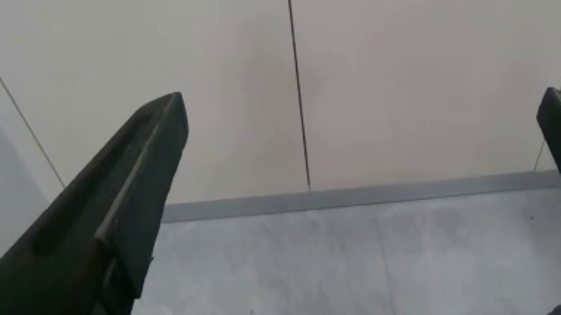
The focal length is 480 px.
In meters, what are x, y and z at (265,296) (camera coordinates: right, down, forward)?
(-0.023, 0.248, 0.867)

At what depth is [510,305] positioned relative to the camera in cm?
79.1

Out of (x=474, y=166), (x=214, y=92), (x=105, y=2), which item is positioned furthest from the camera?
(x=474, y=166)

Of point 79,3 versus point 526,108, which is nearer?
point 79,3

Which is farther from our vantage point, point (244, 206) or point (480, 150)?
point (244, 206)

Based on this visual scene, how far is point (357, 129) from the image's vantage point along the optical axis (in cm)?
76.1

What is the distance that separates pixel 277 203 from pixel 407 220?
0.26 m

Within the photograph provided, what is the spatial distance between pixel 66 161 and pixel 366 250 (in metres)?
0.55

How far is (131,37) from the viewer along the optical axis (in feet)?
2.07

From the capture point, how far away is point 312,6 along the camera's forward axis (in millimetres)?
604

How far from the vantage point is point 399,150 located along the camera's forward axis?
0.80 m

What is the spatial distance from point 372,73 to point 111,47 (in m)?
0.36

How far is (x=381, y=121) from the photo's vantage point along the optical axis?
751 millimetres

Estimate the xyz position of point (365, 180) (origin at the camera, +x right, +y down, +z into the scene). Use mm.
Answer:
(156, 41, 855)

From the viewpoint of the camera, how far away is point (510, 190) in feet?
3.06

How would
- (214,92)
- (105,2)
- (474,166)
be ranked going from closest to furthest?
1. (105,2)
2. (214,92)
3. (474,166)

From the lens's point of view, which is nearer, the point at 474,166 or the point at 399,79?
the point at 399,79

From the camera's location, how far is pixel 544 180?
92.0 cm

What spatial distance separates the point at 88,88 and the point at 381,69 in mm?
418

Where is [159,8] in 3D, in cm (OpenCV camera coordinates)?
(-15.1, -18.9, 60.3)

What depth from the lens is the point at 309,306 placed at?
2.772ft

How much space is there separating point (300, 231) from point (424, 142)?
312 millimetres

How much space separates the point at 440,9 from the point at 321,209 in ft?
1.61
